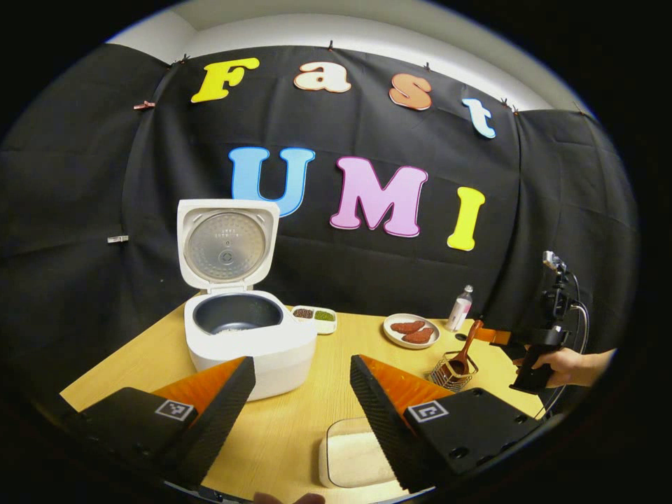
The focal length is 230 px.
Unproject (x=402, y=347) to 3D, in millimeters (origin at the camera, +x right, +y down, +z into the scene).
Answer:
(215, 325, 607)

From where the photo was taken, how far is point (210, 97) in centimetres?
60.9

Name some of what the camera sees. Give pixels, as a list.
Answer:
- rice container [352,458]

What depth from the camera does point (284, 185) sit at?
75.1 centimetres

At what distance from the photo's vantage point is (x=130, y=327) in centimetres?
67.0

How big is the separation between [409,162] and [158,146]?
1034mm

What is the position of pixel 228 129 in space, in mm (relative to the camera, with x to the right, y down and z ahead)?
(-389, -547, 668)

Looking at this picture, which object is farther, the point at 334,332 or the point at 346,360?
the point at 334,332

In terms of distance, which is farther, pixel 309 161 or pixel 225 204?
pixel 309 161

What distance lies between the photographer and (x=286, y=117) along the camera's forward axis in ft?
2.249

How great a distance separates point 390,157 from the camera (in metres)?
0.756

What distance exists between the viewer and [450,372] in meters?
0.384

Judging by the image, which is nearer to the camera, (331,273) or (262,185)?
(262,185)

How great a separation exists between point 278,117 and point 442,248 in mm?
860

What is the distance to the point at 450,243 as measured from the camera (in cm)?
84.4

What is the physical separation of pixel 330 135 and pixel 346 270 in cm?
57.9

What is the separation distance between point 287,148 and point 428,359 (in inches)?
35.81

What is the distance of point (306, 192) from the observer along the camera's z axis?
76.6cm
